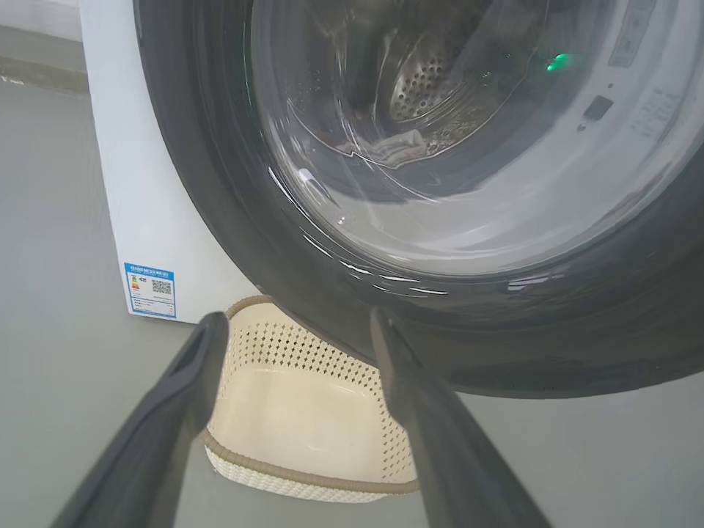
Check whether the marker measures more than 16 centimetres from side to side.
I don't see a marker.
Give your best guess for how wide the blue label sticker is. Give it in centimetres. Answer in a sentence.
From the image, the width of the blue label sticker is estimated at 6.8 centimetres.
